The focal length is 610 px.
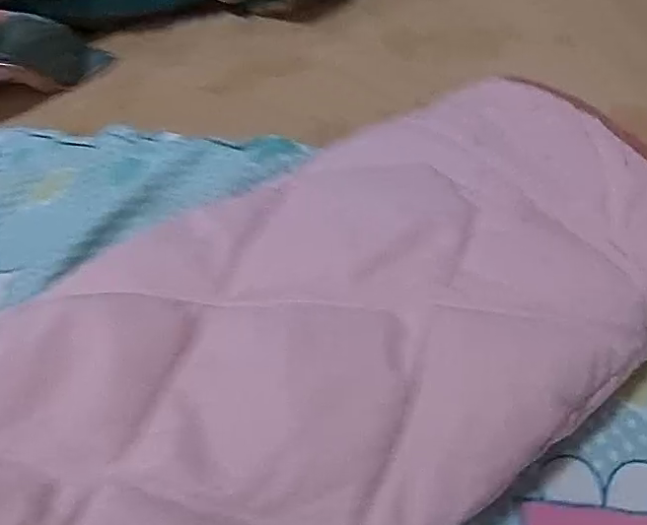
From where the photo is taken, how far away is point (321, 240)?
0.200m

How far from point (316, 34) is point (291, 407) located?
32.1cm

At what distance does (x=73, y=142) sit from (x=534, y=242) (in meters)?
0.268

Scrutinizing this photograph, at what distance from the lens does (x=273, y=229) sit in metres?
0.211

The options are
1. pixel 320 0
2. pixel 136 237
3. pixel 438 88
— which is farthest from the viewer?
pixel 320 0

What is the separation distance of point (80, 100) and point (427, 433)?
0.352 metres

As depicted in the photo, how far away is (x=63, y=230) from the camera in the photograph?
0.273 meters

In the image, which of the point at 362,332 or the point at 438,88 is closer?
the point at 362,332

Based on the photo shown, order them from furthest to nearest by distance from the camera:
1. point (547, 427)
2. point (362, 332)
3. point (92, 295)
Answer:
1. point (92, 295)
2. point (362, 332)
3. point (547, 427)

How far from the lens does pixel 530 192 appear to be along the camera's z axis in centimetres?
20.2

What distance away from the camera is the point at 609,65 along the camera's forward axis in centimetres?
33.1

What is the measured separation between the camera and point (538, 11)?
407 mm

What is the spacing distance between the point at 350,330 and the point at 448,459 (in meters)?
0.047

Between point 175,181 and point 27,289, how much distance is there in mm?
87

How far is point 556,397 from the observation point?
147mm

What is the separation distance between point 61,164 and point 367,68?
0.620 feet

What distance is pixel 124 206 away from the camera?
0.278m

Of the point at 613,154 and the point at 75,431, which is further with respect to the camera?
the point at 613,154

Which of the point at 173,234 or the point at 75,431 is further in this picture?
the point at 173,234

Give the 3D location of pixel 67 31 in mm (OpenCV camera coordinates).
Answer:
(-196, -203, 447)

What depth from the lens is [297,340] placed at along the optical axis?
0.565 feet

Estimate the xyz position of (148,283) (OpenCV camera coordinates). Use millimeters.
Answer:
(-60, 6, 203)

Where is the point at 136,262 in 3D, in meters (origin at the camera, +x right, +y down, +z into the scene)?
(-0.067, -0.001, 0.212)
